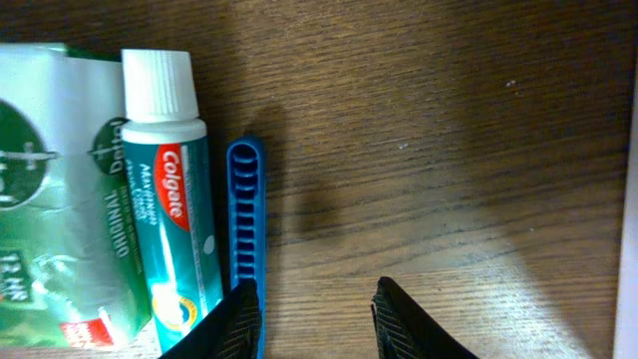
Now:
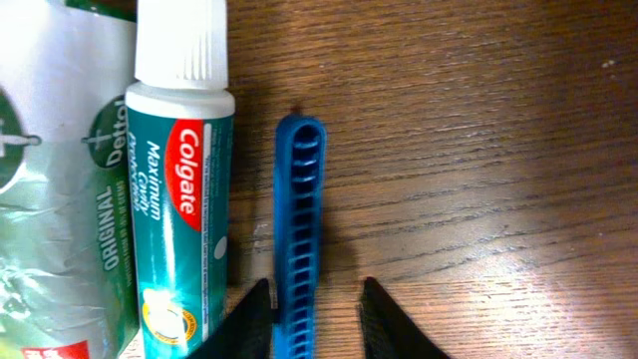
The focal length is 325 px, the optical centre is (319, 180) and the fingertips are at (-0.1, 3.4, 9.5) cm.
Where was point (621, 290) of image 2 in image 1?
[560, 281]
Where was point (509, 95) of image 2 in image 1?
[431, 112]
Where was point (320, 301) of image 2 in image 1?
[288, 294]
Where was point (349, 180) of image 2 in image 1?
[303, 189]
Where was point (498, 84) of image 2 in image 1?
[420, 103]
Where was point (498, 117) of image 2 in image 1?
[424, 130]
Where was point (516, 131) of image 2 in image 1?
[442, 141]
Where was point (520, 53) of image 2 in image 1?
[434, 78]
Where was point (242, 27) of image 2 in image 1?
[209, 70]
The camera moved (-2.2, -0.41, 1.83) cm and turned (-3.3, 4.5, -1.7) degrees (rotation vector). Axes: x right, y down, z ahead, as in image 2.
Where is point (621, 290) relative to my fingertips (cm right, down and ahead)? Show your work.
Same point in image 1: (560, 281)
Lens distortion: small
With the camera's turn undone = (560, 281) rotated by (3.3, -4.5, 1.7) degrees = (517, 262)
Disparity in x = 517 - 621 = -104 px
Pixels from centre = 517 - 319 = 198 px
Depth = (focal length * move right - pixels from centre * move ahead) / disparity = (325 * (-2.2) - 198 * 1.83) / (-104) = (-715 - 362.34) / (-104) = -1077.34 / (-104) = 10.4 cm
Right of the camera ~ 9.8 cm
Down from the camera ~ 3.6 cm
From the fingertips = (right, down, depth) - fingertips = (9.8, 3.6, 10.4) - (-0.1, 3.4, 9.5) = (9.9, 0.2, 0.9) cm
Between the fingers? no
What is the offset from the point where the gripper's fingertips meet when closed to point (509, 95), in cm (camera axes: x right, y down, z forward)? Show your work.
Same point in image 1: (431, 112)
Lens distortion: small
With the camera's turn undone = (431, 112) rotated by (3.3, -4.5, 1.7) degrees = (407, 97)
Disparity in x = 407 - 509 = -102 px
Pixels from centre = 407 - 319 = 88 px
Depth = (focal length * move right - pixels from centre * move ahead) / disparity = (325 * (-2.2) - 88 * 1.83) / (-102) = (-715 - 161.04) / (-102) = -876.04 / (-102) = 8.6 cm
Right of the camera = (x - centre x) * depth / focal length = (509 - 319) * 8.6 / 325 = 5.0 cm
Down from the camera = (y - centre y) * depth / focal length = (95 - 180) * 8.6 / 325 = -2.2 cm
From the fingertips = (right, down, depth) - fingertips = (5.0, -2.2, 8.6) - (-0.1, 3.4, 9.5) = (5.1, -5.6, -0.9) cm
Between the fingers? no
